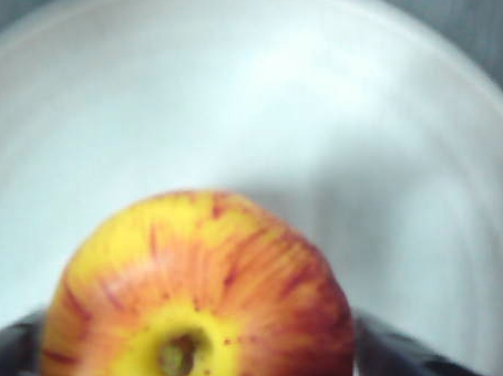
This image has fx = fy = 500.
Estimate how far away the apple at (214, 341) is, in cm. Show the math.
Real size ≈ 6.5 cm
Edges: (41, 341), (352, 341)
Size in the image = 352 - 41 = 311 px
Distance from the camera = focal length · real size / size in the image = 500 · 6.5 / 311 = 10.5 cm
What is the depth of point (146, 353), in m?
0.098
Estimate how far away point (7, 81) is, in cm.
17.7
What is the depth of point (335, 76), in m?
0.156
